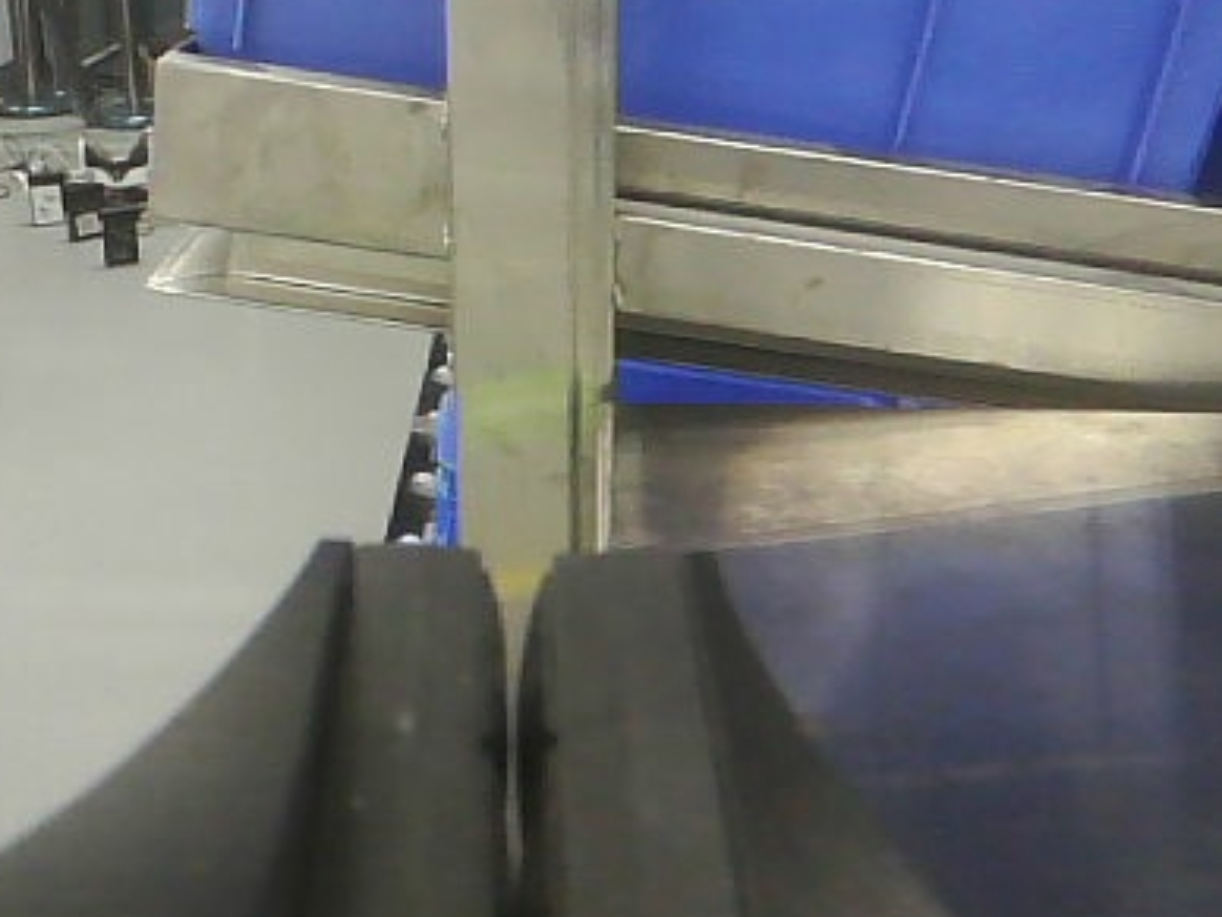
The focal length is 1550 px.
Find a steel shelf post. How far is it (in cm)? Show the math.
Position in the image: (530, 77)
Edges: (448, 140), (615, 140)
Size in pixels = 615 - 448 = 167 px
Actual size ≈ 6.6 cm
Depth = focal length × actual size / size in pixels = 1550 × 6.6 / 167 = 61.3 cm
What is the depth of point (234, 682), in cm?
9.8
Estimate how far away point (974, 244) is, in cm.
64.8
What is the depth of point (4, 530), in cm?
214.4
